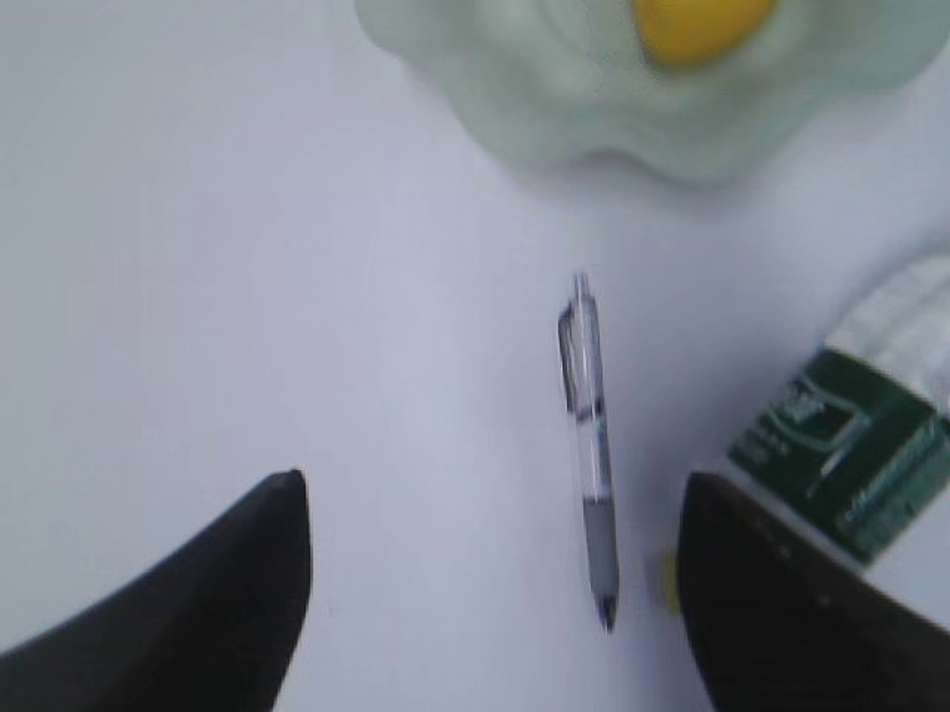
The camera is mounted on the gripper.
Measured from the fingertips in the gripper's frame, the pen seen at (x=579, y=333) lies 38 mm to the right, 32 mm down and 169 mm forward.
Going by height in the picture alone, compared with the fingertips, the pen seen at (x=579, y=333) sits higher.
